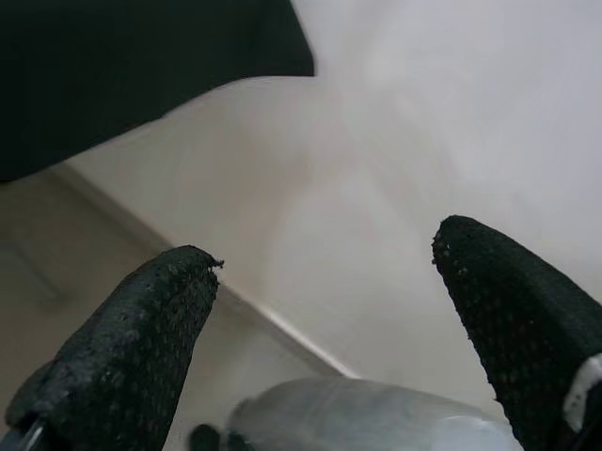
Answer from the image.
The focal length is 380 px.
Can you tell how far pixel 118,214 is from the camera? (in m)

Approximately 0.865 m.

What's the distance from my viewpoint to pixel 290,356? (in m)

It's about 0.857 m away.

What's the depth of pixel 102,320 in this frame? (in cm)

About 6.3 cm.

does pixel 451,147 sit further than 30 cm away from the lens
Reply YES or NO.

YES

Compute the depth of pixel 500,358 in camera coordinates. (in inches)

It's roughly 2.9 in from the lens.

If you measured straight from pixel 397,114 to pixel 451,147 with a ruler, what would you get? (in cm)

Straight line: 7.8 cm.

